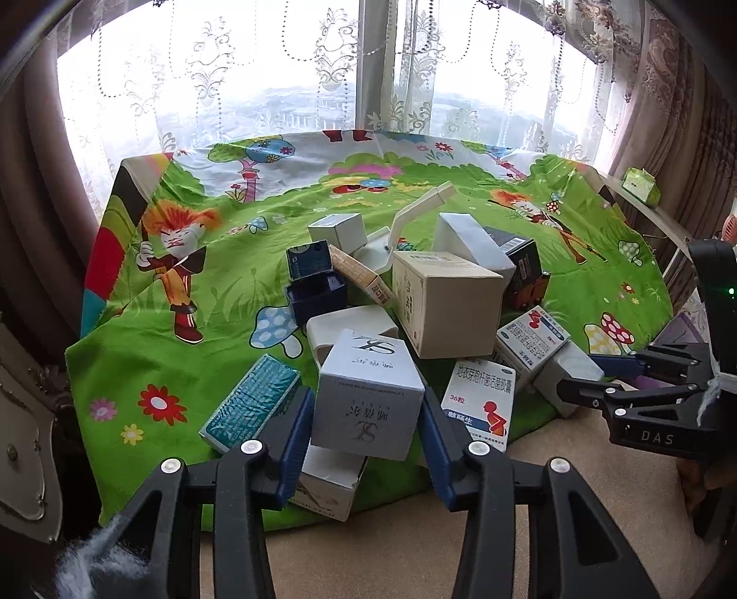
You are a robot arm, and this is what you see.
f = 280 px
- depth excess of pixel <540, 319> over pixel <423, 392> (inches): 4
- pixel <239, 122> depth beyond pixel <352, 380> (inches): 14
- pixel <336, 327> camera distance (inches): 8
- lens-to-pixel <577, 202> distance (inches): 18
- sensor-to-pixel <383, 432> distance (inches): 4
